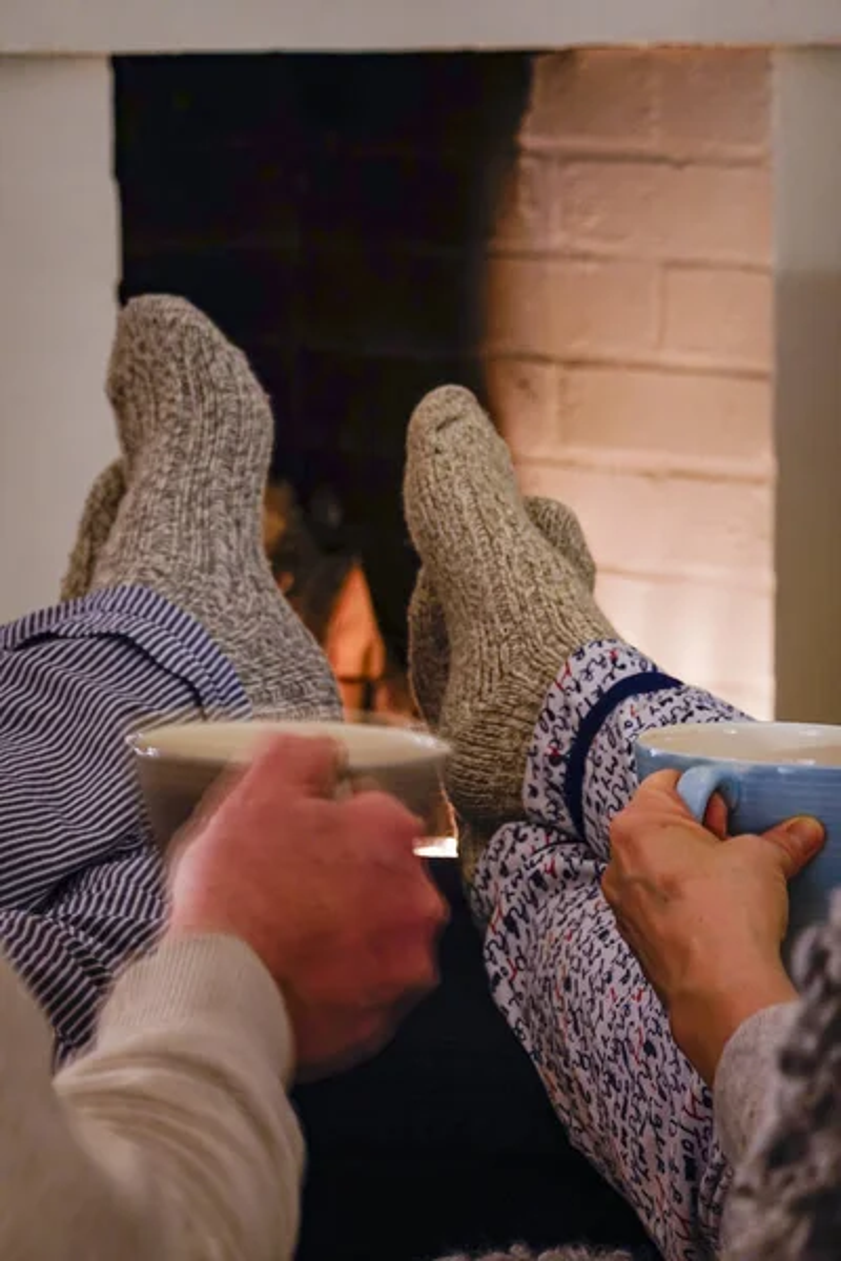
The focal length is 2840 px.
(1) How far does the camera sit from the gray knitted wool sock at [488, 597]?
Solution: 152.3 cm
